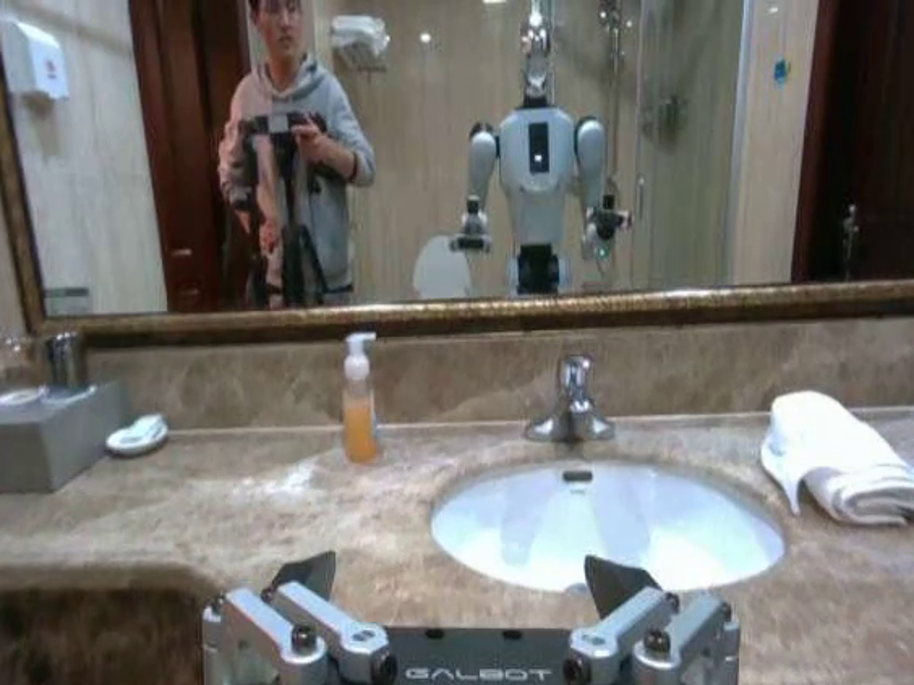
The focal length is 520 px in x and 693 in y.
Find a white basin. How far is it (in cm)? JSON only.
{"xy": [606, 528], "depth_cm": 70.3}
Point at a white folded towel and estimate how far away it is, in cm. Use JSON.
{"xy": [841, 462], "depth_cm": 56.1}
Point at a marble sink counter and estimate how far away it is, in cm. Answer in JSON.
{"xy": [153, 517], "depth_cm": 65.3}
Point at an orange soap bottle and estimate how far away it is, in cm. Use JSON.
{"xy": [358, 404], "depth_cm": 75.3}
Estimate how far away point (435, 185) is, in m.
2.778
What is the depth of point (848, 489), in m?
0.549
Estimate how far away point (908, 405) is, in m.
0.797
